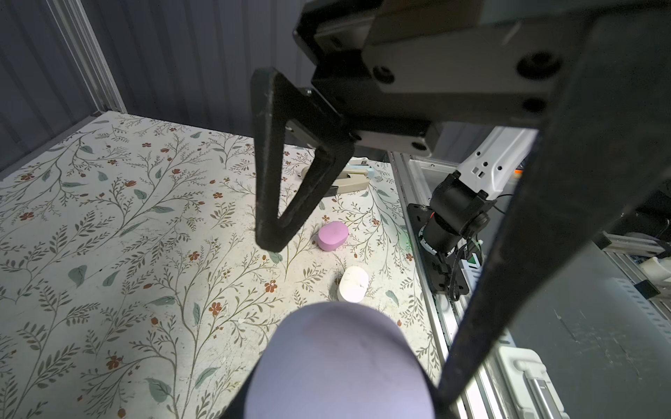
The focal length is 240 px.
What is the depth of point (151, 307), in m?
0.303
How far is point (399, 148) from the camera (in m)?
0.122
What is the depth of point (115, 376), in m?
0.253
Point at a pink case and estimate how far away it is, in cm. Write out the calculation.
Position in the image: (332, 236)
Edge pixels: (318, 245), (346, 225)
Span in the image = √((346 − 318)² + (245 − 225)²) = 34 px
Real span ≈ 6.1 cm
Depth = focal length × real span / span in the image = 240 × 6.1 / 34 = 43.1 cm
